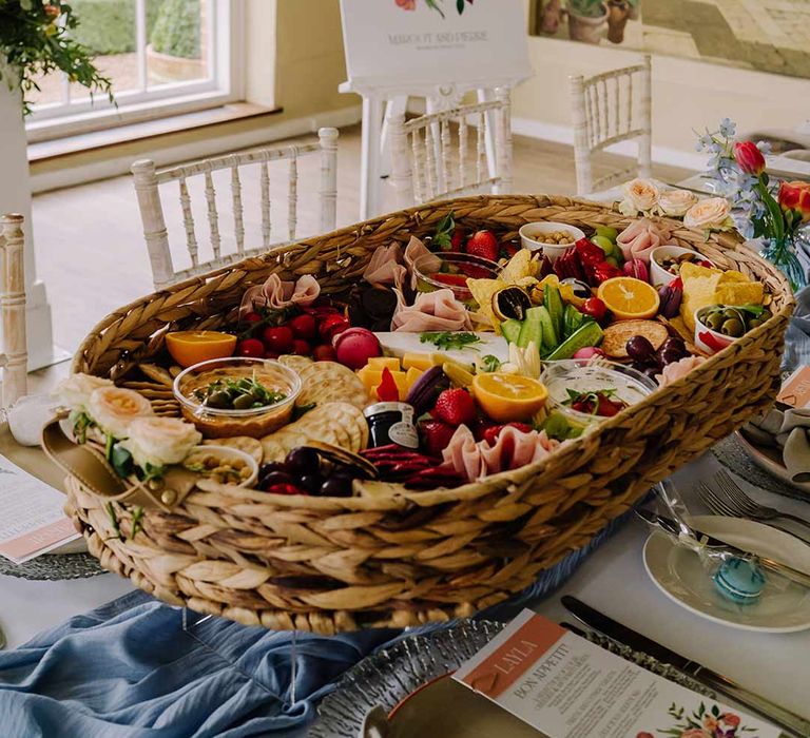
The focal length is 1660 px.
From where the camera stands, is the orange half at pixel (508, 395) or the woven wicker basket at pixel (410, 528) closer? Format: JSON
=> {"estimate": "woven wicker basket"}
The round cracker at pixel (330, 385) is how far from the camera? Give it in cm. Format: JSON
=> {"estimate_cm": 168.4}
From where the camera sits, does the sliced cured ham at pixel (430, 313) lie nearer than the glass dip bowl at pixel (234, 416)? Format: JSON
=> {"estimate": false}
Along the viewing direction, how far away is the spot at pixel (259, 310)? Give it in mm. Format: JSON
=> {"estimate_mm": 1812}
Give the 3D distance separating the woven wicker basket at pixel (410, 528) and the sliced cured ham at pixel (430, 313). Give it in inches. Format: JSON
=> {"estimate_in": 22.0}
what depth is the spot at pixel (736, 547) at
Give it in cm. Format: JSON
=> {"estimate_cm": 166.5}
